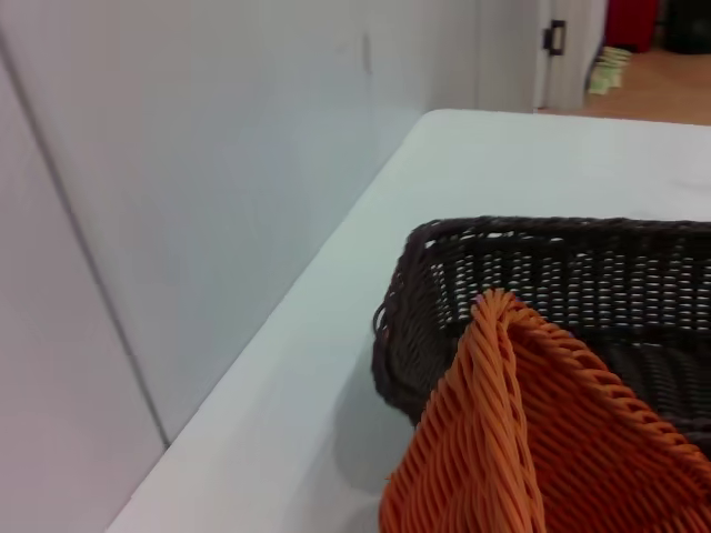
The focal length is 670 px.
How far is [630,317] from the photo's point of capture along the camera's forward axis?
0.563 meters

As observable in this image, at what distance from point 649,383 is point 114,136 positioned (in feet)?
1.404

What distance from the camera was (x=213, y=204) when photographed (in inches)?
20.49

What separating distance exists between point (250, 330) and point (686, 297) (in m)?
0.365

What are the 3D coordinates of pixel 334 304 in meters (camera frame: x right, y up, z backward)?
(-0.013, -0.034, -0.645)

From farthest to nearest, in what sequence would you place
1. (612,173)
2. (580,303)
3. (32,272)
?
(612,173) > (580,303) > (32,272)

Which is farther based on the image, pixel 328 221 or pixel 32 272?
pixel 328 221

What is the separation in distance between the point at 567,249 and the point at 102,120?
36.6 cm

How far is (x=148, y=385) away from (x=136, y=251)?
0.322ft

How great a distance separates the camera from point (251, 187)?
1.866 feet

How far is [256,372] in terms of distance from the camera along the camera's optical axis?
1.879 feet

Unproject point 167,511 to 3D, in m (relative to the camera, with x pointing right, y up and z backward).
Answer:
(-0.124, -0.166, -0.468)

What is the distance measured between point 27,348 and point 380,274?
372 mm

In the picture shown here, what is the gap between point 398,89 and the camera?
87.5cm

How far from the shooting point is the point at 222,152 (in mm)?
521

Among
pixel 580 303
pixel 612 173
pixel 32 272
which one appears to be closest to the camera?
pixel 32 272

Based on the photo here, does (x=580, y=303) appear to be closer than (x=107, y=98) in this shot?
No

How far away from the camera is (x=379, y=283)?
0.667 meters

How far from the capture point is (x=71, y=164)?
0.383 meters

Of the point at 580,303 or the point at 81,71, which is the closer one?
the point at 81,71

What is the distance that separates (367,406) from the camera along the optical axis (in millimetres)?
536

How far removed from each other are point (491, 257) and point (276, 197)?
0.651 feet

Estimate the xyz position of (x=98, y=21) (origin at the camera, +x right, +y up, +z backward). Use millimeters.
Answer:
(-141, 140, -386)
